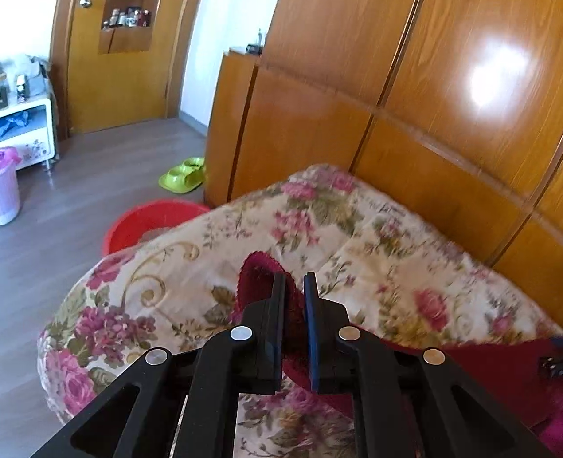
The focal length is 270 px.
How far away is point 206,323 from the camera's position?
0.683ft

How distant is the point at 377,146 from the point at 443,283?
13.11 inches

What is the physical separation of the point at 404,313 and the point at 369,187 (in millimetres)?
257

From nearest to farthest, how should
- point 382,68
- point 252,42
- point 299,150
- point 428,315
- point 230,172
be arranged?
1. point 428,315
2. point 382,68
3. point 299,150
4. point 230,172
5. point 252,42

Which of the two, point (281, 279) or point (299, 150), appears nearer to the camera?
point (281, 279)

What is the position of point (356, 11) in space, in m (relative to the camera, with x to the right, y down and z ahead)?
(0.159, -0.474, 0.444)

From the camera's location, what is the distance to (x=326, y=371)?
6.7cm

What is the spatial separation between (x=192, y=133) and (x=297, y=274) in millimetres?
1774

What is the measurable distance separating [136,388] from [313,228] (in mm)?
285

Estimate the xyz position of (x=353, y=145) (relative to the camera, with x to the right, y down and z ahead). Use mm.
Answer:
(161, -188, 582)

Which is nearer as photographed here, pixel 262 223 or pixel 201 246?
pixel 201 246

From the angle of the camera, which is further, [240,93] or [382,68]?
[240,93]

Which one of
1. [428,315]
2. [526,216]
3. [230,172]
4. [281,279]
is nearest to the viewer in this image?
[281,279]

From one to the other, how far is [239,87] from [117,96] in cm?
130.3

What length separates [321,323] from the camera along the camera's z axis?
84 millimetres

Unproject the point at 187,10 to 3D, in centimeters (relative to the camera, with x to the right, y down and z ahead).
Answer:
(-67.9, -149.0, 136.8)

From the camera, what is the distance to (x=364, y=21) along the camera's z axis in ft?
1.462

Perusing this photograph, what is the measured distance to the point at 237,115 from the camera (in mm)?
808

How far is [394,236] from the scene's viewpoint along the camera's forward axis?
1.227ft

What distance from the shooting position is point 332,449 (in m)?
0.156

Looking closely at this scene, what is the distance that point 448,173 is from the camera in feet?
1.511

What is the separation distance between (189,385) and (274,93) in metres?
0.732

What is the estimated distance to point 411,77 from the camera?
44.0 cm
